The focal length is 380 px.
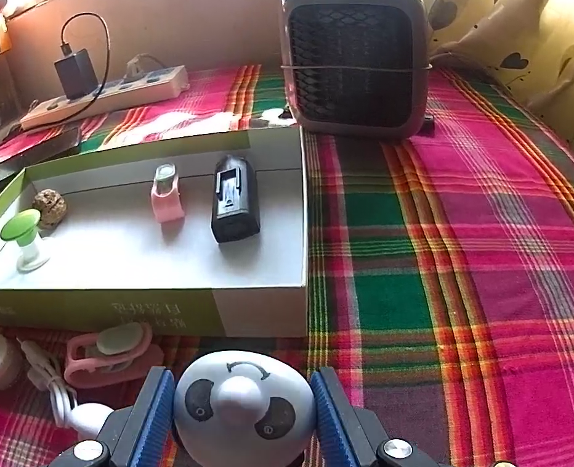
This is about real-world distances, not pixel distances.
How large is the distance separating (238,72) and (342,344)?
453 mm

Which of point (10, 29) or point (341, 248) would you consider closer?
point (341, 248)

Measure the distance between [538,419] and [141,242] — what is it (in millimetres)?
243

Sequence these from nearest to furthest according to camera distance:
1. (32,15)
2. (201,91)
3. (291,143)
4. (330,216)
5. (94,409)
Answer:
(94,409)
(330,216)
(291,143)
(201,91)
(32,15)

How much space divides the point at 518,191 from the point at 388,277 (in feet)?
0.487

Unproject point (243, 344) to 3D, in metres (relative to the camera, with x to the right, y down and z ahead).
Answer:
(-0.020, 0.051, 0.170)

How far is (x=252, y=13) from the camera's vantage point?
0.514 metres

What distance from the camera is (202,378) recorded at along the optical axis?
0.106 metres

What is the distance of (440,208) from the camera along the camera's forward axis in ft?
0.782

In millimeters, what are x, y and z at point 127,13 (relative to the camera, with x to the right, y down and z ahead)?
(-247, -376, 516)

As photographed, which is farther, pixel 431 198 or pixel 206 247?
pixel 431 198

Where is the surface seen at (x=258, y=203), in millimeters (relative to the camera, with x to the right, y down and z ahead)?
(-18, -19, 248)

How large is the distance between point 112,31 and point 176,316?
1.934 ft

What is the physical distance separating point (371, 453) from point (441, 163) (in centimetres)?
25.6

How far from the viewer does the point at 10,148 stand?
44.0 centimetres

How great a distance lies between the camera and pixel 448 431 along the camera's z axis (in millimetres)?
130

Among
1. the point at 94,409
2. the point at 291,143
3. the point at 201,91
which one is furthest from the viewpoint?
the point at 201,91

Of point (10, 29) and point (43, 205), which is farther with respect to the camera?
point (10, 29)

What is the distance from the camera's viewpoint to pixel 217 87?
461mm

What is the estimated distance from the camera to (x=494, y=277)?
7.49 inches

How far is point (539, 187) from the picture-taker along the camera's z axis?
0.842 feet

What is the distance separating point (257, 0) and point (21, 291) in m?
0.527

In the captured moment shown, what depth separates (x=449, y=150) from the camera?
300mm
